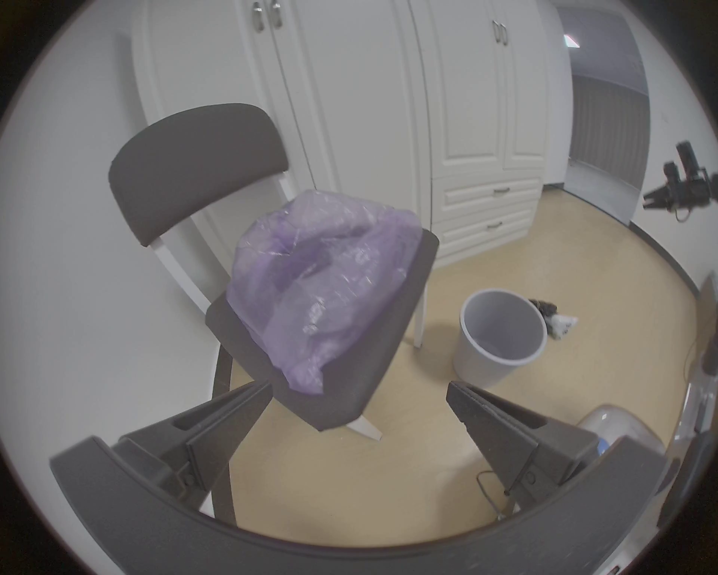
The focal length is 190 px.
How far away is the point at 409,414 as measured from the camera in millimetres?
497

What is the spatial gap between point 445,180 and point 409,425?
82.0cm

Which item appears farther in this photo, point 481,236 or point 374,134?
point 481,236

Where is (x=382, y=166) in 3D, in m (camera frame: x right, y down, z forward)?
(0.077, -0.381, 0.543)

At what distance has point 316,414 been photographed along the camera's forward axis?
0.17 meters

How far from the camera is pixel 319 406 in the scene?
0.17 meters

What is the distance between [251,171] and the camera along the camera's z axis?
35.6cm

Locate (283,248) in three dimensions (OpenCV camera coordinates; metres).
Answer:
(-0.120, -0.064, 0.296)

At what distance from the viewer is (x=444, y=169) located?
0.59 meters

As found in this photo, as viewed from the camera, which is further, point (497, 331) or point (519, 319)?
point (497, 331)

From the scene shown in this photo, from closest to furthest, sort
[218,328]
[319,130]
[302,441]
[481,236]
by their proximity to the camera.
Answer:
1. [218,328]
2. [319,130]
3. [302,441]
4. [481,236]

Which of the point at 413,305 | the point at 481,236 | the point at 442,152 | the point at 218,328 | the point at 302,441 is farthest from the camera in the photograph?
the point at 481,236

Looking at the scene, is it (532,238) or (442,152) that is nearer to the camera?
(442,152)

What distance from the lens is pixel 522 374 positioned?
0.48 metres

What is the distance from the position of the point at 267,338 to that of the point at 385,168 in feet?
1.94

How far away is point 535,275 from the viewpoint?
2.452 ft

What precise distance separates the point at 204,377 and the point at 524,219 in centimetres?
170.2

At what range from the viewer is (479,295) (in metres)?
0.48

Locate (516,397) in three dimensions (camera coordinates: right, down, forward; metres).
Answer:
(0.485, 0.336, 0.438)

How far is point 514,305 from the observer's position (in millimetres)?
454

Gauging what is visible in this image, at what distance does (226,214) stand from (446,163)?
0.75m

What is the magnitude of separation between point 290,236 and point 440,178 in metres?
0.60

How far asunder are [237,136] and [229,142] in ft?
0.09
